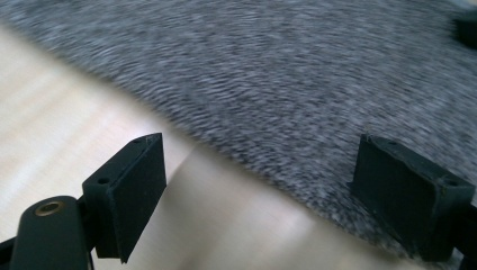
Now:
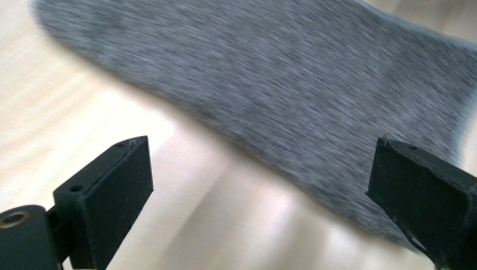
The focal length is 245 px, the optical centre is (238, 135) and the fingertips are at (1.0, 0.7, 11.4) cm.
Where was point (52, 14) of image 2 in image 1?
out of view
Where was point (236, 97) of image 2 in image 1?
[214, 92]
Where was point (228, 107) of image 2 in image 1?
[205, 105]
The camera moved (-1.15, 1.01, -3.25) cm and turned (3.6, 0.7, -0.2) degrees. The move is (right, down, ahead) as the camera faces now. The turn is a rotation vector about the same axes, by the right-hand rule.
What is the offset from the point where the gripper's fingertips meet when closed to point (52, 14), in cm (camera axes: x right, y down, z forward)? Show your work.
Same point in image 1: out of view, so can't triangulate
Depth ≈ 18.1 cm
Right of the camera ≈ -13.9 cm
Down from the camera ≈ -9.0 cm
From the fingertips = (right, down, depth) - fingertips = (-13.9, -9.0, 18.1) - (1.0, 0.7, 11.4) = (-14.9, -9.7, 6.7) cm
Would closing now pinch that exact spot? no
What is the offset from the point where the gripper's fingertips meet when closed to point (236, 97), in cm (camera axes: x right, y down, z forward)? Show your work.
Same point in image 1: (214, 92)
Lens distortion: small
Corrected for the turn = (214, 92) rotated by (-3.6, -0.7, 0.2) degrees = (211, 108)
Parallax in x = 211 - 236 = -25 px
Pixels from centre = 211 - 238 = -27 px
Depth = (focal length * move right - pixels from centre * move ahead) / parallax = (245 * (-1.15) - (-27) * (-3.25)) / (-25) = (-281.75 - 87.75) / (-25) = -369.5 / (-25) = 14.8 cm
Right of the camera = (x - centre x) * depth / focal length = (236 - 238) * 14.8 / 245 = -0.1 cm
Down from the camera = (y - centre y) * depth / focal length = (97 - 135) * 14.8 / 245 = -2.3 cm
From the fingertips = (right, down, depth) - fingertips = (-0.1, -2.3, 14.8) - (1.0, 0.7, 11.4) = (-1.1, -3.0, 3.4) cm
Would closing now pinch that exact spot? no
